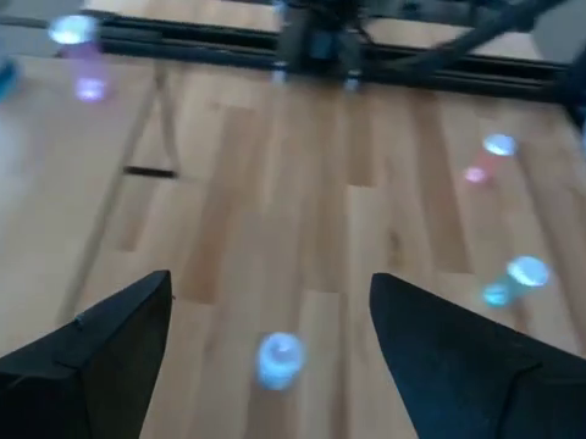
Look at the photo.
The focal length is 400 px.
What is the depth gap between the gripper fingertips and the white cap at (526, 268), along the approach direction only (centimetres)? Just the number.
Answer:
22.0
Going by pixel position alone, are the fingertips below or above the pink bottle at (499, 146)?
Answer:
below
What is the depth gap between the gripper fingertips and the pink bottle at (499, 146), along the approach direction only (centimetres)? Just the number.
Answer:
34.2
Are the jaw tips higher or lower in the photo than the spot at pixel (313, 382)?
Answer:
higher
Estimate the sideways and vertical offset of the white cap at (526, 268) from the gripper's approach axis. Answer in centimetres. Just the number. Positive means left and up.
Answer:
[-24.3, -10.3]
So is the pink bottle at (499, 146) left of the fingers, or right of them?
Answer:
right
